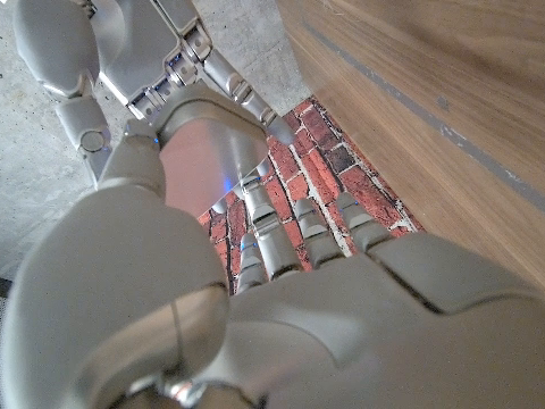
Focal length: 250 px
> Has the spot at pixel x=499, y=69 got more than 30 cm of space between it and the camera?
No
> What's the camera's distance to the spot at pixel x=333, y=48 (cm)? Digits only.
48.5
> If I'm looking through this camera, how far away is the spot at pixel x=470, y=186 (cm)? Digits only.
30.0
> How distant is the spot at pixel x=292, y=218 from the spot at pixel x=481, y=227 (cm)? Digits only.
39.7
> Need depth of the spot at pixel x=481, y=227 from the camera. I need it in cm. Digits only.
32.0
